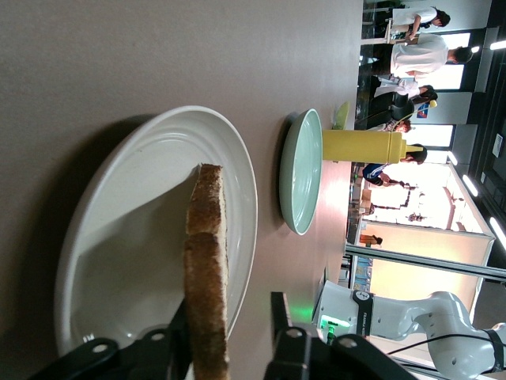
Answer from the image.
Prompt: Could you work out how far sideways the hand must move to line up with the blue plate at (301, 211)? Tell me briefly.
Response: 9.4 cm to the right, roughly.

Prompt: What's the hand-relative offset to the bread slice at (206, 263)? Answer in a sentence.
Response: Go 0.8 cm to the left, 3.9 cm up and 4.3 cm back.

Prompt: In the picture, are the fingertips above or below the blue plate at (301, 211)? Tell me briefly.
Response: In the picture, the fingertips are below the blue plate at (301, 211).

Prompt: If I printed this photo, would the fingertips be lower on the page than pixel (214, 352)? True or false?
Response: False.

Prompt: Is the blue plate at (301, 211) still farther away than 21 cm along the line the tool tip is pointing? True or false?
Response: true

